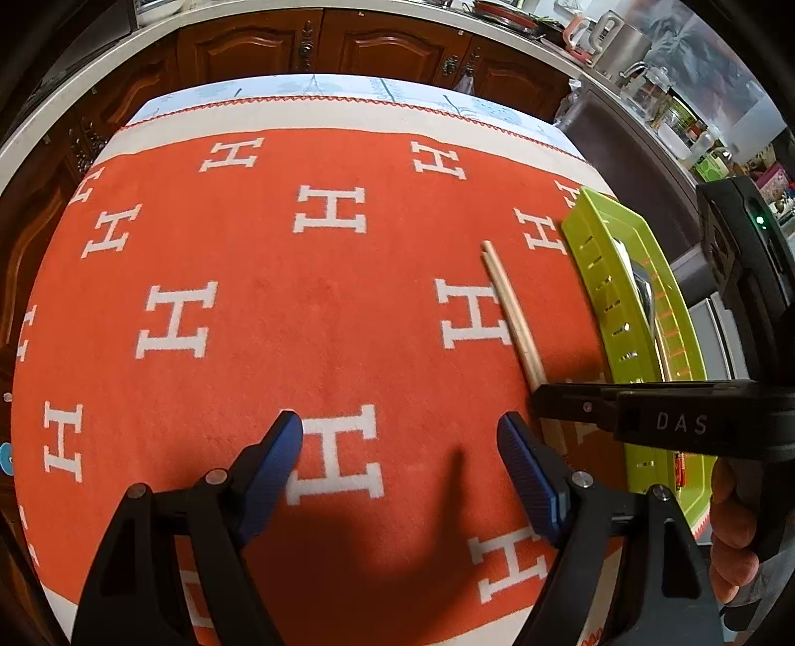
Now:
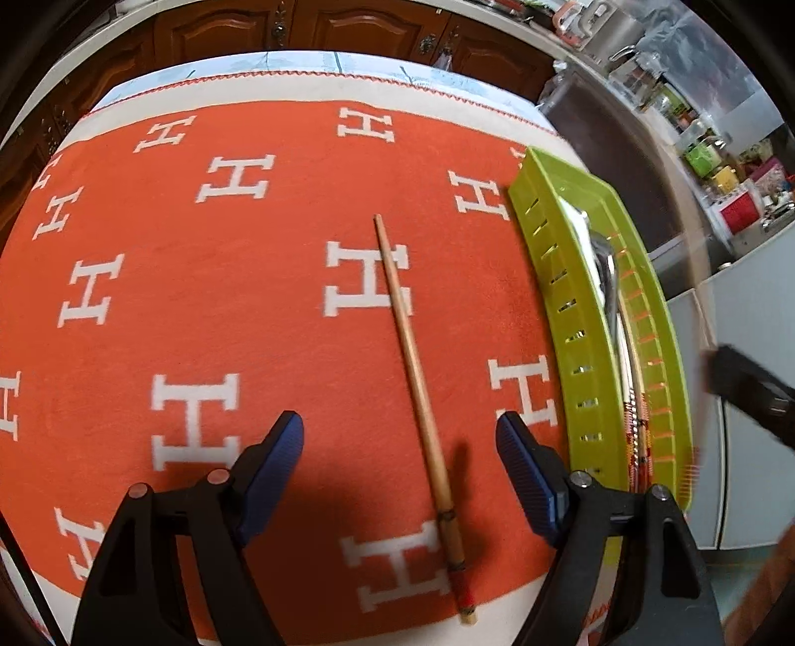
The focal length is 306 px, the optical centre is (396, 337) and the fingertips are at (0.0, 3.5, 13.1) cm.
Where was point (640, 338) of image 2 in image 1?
[671, 352]
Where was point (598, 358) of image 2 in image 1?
[646, 375]
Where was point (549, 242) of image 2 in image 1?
[604, 275]
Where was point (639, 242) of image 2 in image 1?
[667, 265]
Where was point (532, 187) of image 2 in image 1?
[587, 225]
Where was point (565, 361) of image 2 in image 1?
[619, 379]
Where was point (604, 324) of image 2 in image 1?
[652, 345]
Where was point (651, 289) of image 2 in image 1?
[678, 308]
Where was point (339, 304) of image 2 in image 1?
[455, 338]
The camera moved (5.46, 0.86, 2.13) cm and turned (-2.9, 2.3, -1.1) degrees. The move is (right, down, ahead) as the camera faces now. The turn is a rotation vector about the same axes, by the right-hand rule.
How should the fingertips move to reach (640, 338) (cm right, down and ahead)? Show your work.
Same point in image 1: (671, 352)
Lens distortion: too large to triangulate
Depth by eye: about 20.1 cm
Right of the camera: about 21.0 cm
Down from the camera: about 0.1 cm
From the fingertips = (right, down, depth) - fingertips = (21.0, 0.1, 20.1) - (0.0, 3.5, 13.1) = (21.0, -3.4, 7.0) cm
Between the fingers? no
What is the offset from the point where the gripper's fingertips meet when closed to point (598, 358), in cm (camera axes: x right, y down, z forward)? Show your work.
Same point in image 1: (646, 375)
Lens distortion: too large to triangulate
Depth by eye: about 14.3 cm
Right of the camera: about 11.3 cm
Down from the camera: about 1.2 cm
From the fingertips = (right, down, depth) - fingertips = (11.3, 1.2, 14.3) - (0.0, 3.5, 13.1) = (11.3, -2.3, 1.2) cm
Between the fingers? no
